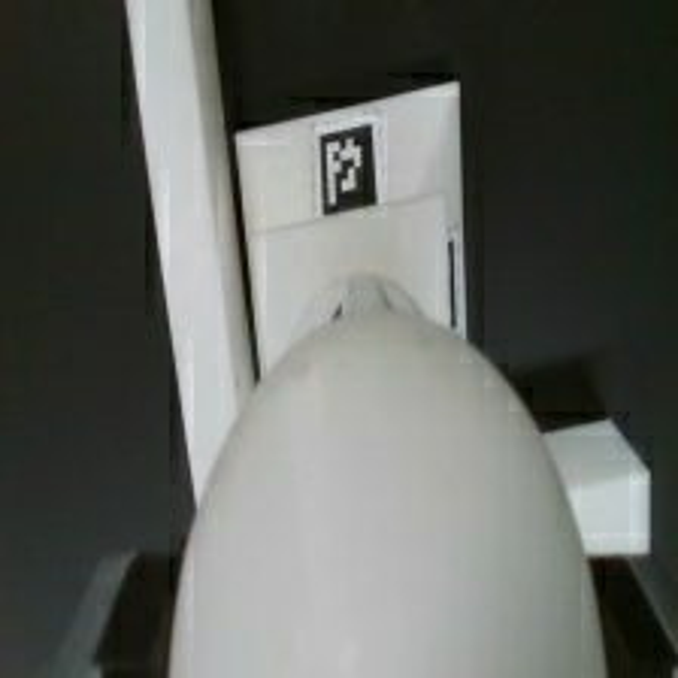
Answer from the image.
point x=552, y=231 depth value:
20 cm
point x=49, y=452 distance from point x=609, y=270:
25 cm
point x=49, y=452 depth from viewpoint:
21 cm
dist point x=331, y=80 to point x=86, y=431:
14 cm
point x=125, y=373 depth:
21 cm
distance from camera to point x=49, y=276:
20 cm
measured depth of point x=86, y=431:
21 cm
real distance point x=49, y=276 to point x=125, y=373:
4 cm
